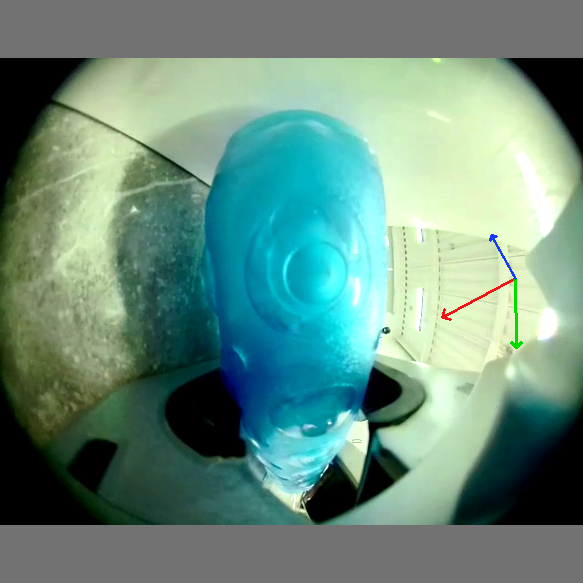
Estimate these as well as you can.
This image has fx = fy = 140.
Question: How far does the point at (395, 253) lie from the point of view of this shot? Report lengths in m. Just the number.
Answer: 4.30

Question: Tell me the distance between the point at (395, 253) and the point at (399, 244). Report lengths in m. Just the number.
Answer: 0.36

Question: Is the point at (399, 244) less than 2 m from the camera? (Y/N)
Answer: N

